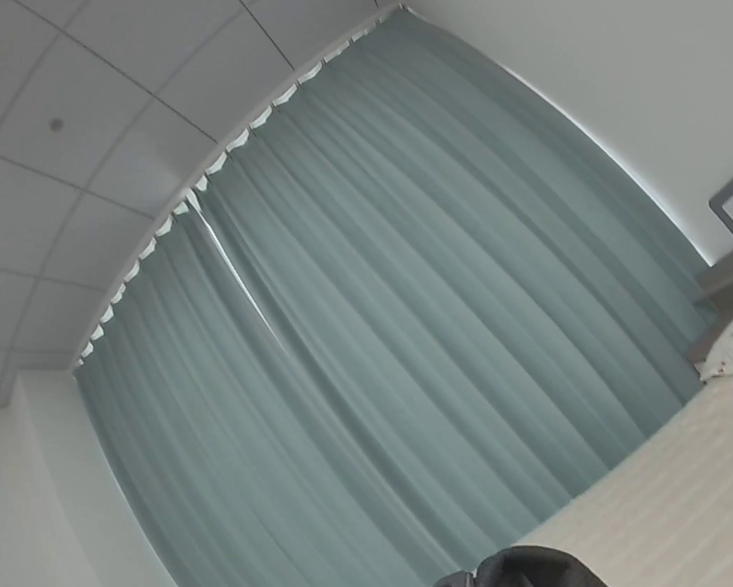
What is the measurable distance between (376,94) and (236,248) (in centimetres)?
107.5

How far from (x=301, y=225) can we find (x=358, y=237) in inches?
12.96

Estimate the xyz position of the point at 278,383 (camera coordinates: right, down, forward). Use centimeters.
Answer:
(-42.8, 41.1, 173.4)

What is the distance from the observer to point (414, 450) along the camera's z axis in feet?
4.61

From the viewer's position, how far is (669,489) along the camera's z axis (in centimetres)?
52.0

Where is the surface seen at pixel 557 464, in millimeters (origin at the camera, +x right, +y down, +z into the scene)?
(719, 643, 1161)

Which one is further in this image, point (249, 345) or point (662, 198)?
point (249, 345)

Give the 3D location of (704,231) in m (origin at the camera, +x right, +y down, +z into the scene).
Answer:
(1.252, -0.325, 1.040)

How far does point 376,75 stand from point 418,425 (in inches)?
71.70

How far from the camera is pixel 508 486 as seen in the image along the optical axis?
3.989 ft

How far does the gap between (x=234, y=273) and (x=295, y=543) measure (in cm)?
139.2

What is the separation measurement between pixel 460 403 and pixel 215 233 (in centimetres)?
163.3

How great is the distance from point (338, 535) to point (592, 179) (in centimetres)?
196.7

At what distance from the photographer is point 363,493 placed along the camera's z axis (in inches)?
57.08

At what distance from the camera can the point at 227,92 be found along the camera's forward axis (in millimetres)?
1996

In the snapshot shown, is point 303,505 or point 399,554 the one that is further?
point 303,505

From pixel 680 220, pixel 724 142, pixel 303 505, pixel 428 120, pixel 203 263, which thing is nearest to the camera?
pixel 724 142

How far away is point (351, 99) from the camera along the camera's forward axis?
6.474 ft

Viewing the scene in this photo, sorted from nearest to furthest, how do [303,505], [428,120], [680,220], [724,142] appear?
[724,142] < [680,220] < [303,505] < [428,120]

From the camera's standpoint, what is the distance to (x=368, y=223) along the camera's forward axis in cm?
172.6

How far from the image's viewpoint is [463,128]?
5.503 feet

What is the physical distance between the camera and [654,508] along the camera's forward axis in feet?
1.65

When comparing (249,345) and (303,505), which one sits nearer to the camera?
(303,505)
